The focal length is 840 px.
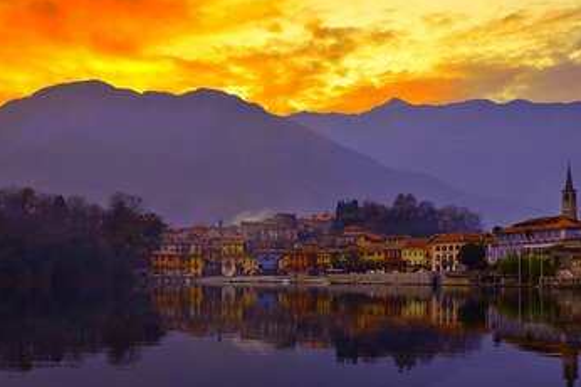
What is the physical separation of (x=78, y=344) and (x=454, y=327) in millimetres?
17703

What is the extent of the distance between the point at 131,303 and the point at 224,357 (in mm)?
36174

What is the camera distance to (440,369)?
74.1 ft

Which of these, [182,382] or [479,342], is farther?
[479,342]

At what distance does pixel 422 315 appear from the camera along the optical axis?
4810 cm

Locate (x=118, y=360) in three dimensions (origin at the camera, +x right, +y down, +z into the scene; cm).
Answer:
(-503, 489, 2416)

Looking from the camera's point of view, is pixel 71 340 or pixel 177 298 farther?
pixel 177 298

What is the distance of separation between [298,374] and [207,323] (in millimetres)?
20569

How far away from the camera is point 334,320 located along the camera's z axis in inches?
1708

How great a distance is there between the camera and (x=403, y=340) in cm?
3113

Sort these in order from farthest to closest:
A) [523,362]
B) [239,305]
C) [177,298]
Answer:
[177,298] > [239,305] > [523,362]

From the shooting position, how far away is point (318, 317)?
46.6 meters

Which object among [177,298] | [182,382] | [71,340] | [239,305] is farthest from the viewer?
[177,298]

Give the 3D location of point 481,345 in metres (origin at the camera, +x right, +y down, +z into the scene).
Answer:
(6.62, 5.31, 29.62)

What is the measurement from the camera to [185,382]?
20025 mm

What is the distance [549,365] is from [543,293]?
60017mm

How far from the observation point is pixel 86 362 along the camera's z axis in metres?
23.7

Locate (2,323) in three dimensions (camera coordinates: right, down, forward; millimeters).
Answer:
(-13180, 5949, 37535)

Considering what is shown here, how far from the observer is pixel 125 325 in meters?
38.2

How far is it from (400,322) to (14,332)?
18.7 metres

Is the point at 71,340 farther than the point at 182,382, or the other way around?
the point at 71,340

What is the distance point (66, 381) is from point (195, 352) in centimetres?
780

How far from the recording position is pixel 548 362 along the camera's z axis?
953 inches
